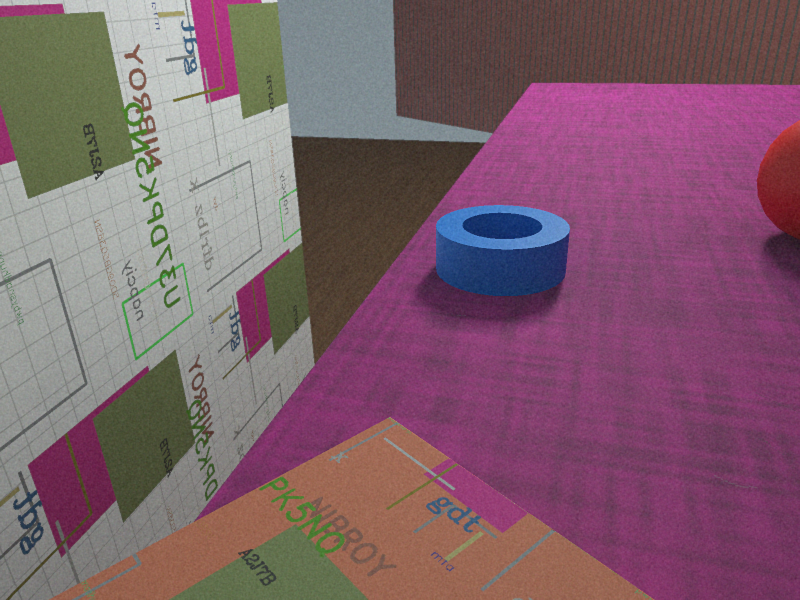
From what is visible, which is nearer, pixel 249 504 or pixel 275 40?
pixel 249 504

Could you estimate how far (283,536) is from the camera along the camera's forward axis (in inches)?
3.85

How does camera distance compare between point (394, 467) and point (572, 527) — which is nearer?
point (394, 467)

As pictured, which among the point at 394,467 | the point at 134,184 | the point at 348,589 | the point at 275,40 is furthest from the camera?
the point at 275,40

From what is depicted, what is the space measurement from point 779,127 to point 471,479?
51.3 centimetres

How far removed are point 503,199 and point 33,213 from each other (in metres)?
0.372

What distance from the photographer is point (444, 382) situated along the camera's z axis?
18.9cm

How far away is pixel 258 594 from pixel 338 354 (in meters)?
0.119

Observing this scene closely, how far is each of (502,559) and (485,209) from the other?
0.199 m

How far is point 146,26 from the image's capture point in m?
0.596

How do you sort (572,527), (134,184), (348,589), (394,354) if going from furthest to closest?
(134,184) > (394,354) > (572,527) > (348,589)

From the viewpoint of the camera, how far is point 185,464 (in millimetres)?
731

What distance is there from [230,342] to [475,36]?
442.8 centimetres

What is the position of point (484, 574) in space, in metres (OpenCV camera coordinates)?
(0.012, 0.039, 0.090)

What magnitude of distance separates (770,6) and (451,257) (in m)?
3.757

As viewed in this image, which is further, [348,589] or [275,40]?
[275,40]

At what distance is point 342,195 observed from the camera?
3.467 meters

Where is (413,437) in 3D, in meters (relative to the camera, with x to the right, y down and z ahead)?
(0.003, 0.026, 0.119)

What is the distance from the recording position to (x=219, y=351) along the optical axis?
777mm

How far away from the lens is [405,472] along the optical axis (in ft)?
0.361

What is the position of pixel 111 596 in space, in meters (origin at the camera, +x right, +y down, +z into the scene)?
(-0.040, 0.042, 0.089)

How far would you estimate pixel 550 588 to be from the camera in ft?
0.289

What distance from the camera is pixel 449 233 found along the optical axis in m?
0.249
